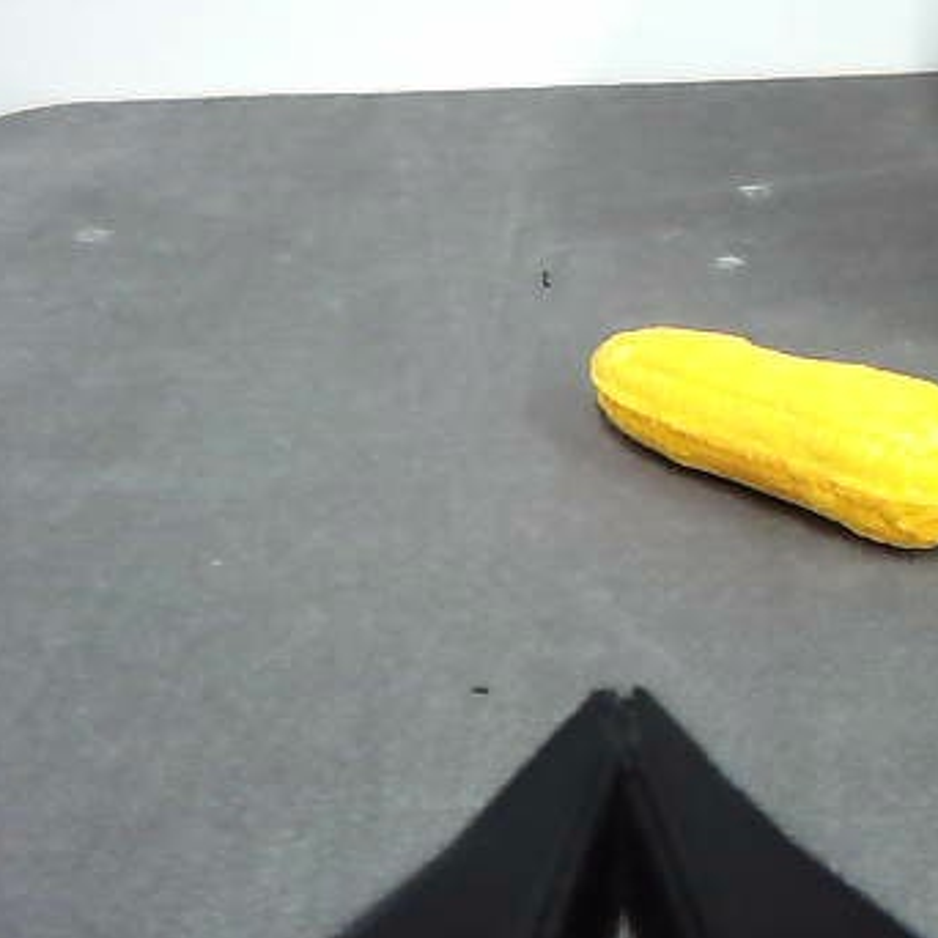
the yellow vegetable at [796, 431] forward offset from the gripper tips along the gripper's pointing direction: 22.1 centimeters
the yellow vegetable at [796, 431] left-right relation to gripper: right
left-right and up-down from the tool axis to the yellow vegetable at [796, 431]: right by 4.8 centimeters and down by 3.7 centimeters
